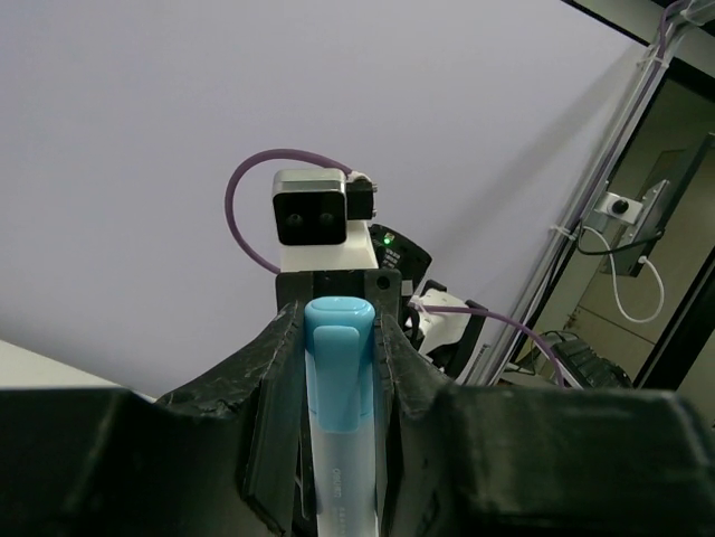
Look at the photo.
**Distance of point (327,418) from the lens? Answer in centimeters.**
about 14.6 centimeters

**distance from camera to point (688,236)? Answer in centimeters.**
about 302.7 centimeters

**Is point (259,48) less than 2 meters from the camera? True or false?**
true

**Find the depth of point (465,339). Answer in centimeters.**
about 56.4 centimeters

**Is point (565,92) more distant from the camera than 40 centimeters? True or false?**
true

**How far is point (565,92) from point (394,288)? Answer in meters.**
about 0.651 meters

